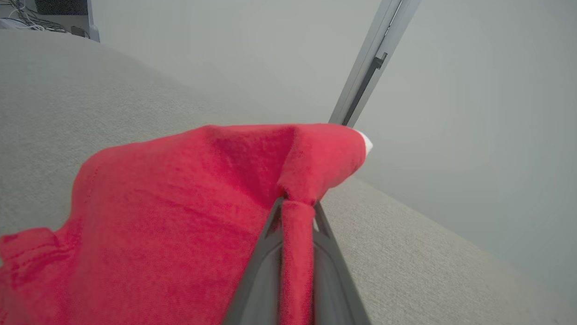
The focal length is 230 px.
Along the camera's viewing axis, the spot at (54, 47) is 0.380m out.
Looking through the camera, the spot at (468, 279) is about 0.218m away.
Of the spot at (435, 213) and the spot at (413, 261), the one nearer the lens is the spot at (413, 261).
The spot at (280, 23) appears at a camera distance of 0.597m.
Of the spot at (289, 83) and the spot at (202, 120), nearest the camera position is the spot at (202, 120).
